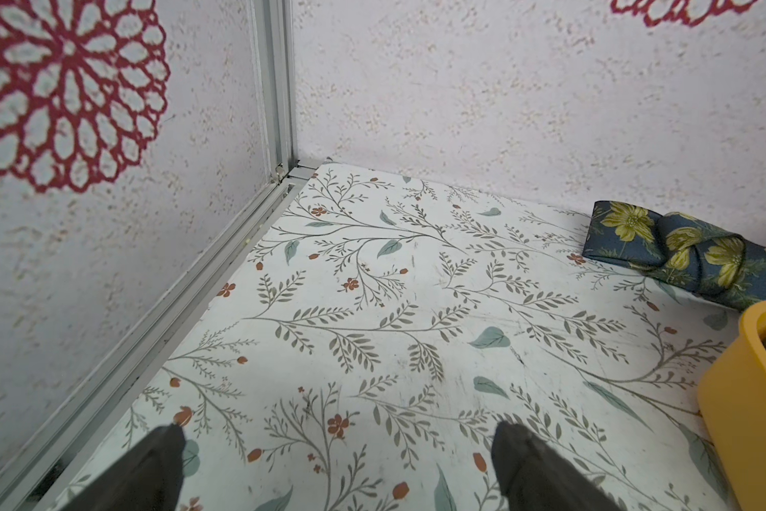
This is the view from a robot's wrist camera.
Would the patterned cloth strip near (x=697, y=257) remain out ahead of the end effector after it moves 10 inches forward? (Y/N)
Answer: N
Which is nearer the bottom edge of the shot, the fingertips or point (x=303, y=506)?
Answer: point (x=303, y=506)
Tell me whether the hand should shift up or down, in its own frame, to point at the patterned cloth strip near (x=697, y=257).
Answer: down
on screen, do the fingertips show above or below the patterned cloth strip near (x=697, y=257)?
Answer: below
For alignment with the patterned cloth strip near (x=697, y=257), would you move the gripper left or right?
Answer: right
